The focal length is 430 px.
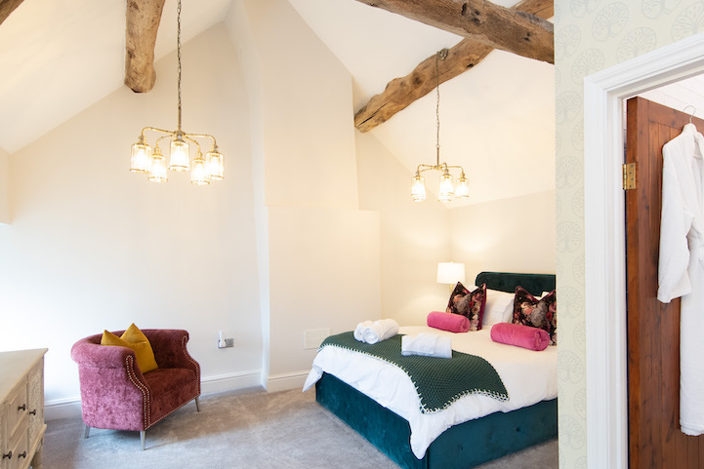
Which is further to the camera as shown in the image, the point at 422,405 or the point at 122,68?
the point at 122,68

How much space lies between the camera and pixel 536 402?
2.74 m

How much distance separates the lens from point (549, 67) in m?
3.22

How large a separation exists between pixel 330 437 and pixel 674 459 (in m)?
2.16

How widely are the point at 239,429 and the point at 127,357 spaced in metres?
1.00

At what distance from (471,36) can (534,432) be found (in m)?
2.59

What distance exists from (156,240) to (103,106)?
1265 mm

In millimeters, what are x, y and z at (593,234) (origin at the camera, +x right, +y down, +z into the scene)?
(892, 4, 1532)

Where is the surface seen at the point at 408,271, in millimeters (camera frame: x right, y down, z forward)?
(745, 497, 5451)

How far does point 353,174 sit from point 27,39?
2971 mm

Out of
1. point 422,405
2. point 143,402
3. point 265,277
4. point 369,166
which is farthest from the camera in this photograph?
point 369,166

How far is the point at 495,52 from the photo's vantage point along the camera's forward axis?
3401 mm

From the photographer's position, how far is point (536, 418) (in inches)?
111

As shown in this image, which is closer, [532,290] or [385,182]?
[532,290]

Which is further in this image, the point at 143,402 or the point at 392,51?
the point at 392,51

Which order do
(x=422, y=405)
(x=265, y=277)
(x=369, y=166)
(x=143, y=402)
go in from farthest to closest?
(x=369, y=166) → (x=265, y=277) → (x=143, y=402) → (x=422, y=405)

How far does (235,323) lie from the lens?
14.4ft

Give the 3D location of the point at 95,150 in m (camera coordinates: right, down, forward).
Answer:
(-2.27, -0.73, 3.95)

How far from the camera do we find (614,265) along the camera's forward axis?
4.97 feet

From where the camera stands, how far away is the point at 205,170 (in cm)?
303

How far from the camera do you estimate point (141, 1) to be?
2748 millimetres

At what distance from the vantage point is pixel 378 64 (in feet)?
14.3

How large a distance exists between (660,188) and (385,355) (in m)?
1.90
